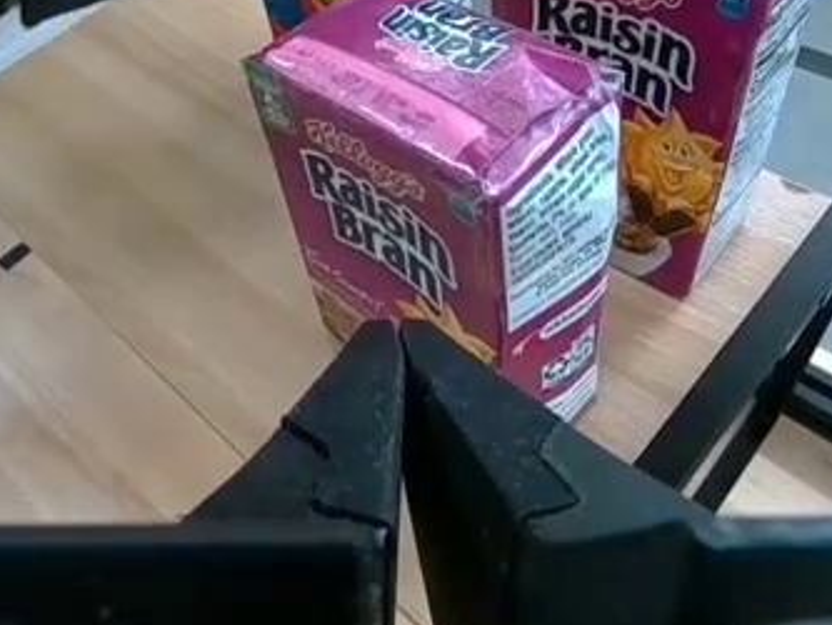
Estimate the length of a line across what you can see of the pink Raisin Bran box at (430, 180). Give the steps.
Actual size ≈ 8.3 cm
Endpoints: (262, 121), (609, 243)
Apparent size = √((609 - 262)² + (243 - 121)²) = 368 px
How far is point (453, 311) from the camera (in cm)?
17.8
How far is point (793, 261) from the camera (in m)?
0.23
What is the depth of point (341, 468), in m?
0.07
